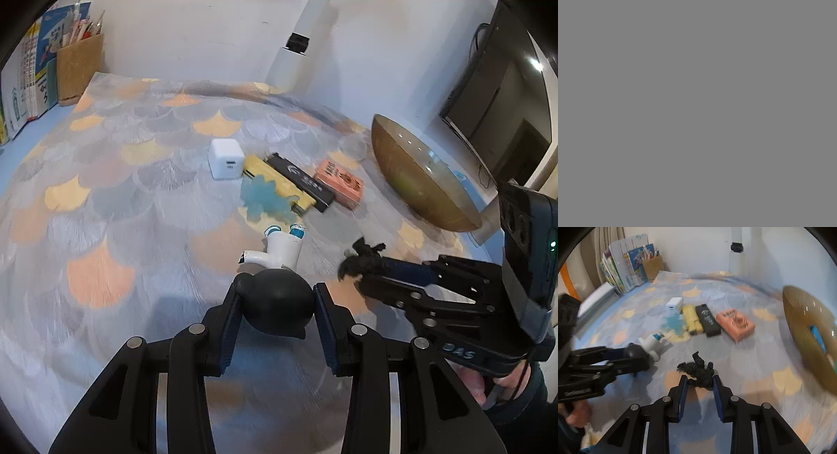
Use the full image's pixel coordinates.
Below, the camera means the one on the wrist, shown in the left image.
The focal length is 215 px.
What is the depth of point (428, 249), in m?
0.243
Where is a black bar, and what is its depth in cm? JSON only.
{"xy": [299, 181], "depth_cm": 20.3}
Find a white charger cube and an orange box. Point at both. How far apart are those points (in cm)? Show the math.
White charger cube: pixel (226, 162), depth ≈ 17.1 cm
Orange box: pixel (339, 181), depth ≈ 21.6 cm
Gap across the image ≈ 11.0 cm
Depth gap = 21.6 - 17.1 = 4.5 cm
Distance = √(gap across the image² + depth gap²) = √(11.0² + 4.5²) = 11.9 cm
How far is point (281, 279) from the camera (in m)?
0.106
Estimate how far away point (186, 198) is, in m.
0.159
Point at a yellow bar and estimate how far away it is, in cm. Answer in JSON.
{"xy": [278, 180], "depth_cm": 19.3}
